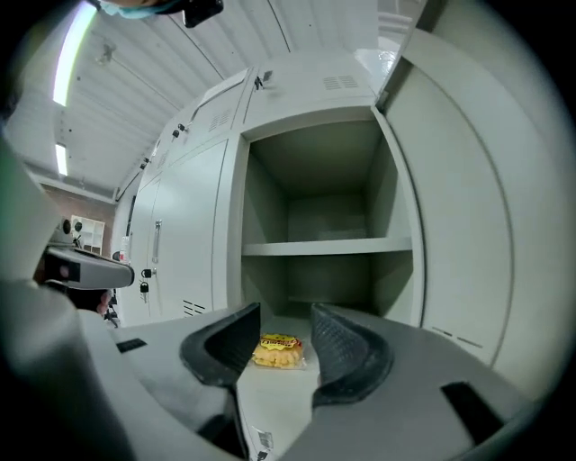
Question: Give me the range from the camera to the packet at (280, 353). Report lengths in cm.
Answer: about 17.3 cm

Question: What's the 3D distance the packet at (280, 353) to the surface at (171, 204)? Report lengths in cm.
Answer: about 37.5 cm

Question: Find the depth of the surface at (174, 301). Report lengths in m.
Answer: about 0.213 m

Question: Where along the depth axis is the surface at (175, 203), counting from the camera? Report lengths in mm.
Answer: about 252 mm

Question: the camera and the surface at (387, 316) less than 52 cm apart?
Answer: yep

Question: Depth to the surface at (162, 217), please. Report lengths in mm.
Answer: about 266 mm

